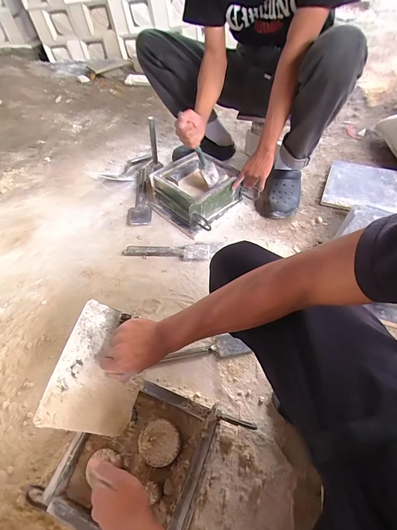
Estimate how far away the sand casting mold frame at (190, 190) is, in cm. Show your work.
Opposite edges: (172, 224), (232, 168)
Actual span ≈ 29.4 cm
Span in the image = √((232 - 172)² + (224 - 168)²) = 82 px
Focal length ≈ 290 px
Distance from the camera = focal length · actual span / span in the image = 290 · 29.4 / 82 = 104.0 cm
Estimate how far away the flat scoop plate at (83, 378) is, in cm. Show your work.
Opposite edges: (121, 312), (70, 431)
Actual span ≈ 23.5 cm
Span in the image = √((121 - 70)² + (431 - 312)²) = 129 px
Distance from the camera = focal length · actual span / span in the image = 290 · 23.5 / 129 = 52.8 cm
